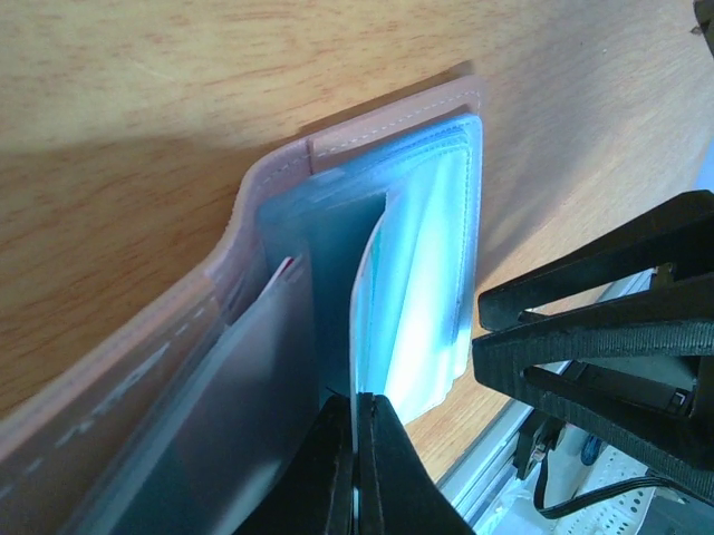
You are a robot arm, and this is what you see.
### Say which is more distant from the camera: pixel (x=592, y=151) or pixel (x=482, y=372).
pixel (x=592, y=151)

### Pixel (x=65, y=254) and pixel (x=500, y=41): which is further from the camera?
pixel (x=500, y=41)

### distance camera pixel (x=125, y=138)
Measure in millimetres. Just the number.
64

### How far away from the viewer does pixel (x=637, y=417) sit in millimetres? Just the number.
122

### Say the depth of pixel (x=175, y=48). Measure in millimetres. Just the number.
64

### Determine the distance from pixel (x=65, y=254) to pixel (x=592, y=151). Measure in millimetres. Just the number.
218

### Based on this photo, what's the distance between pixel (x=500, y=41) and pixel (x=637, y=417) in millimetres? Just the number.
112

